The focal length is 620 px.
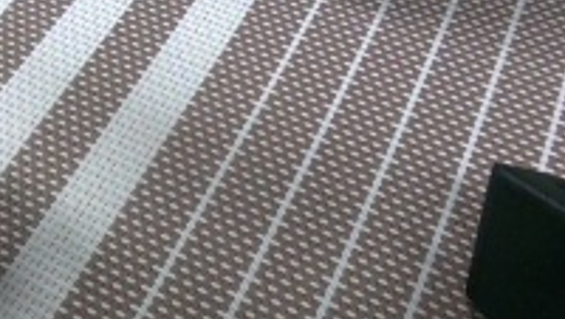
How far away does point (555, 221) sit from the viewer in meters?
0.080

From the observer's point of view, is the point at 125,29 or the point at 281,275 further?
the point at 125,29

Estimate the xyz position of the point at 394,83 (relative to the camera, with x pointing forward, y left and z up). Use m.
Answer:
(0.127, -0.021, 0.015)

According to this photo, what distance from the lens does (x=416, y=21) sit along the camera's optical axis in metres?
0.135

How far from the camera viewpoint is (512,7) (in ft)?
0.463

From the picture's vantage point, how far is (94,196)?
10.5 cm

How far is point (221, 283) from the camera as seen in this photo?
101 millimetres

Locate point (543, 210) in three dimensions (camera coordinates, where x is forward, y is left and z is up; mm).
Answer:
(82, -31, -6)

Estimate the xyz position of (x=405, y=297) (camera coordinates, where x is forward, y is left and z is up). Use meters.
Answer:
(0.105, -0.019, -0.023)

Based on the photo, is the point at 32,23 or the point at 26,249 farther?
the point at 32,23

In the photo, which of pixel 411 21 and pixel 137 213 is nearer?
pixel 137 213

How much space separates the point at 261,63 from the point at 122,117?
0.098 ft

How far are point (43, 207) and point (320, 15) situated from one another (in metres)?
0.069

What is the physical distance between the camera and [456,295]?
107 millimetres

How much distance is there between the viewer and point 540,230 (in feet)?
0.270

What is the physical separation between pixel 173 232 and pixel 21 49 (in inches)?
1.99

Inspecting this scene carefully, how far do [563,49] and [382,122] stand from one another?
1.71 inches

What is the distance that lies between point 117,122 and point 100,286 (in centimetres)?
3.2

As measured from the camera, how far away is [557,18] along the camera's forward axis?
0.464ft

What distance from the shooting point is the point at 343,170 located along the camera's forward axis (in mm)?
115
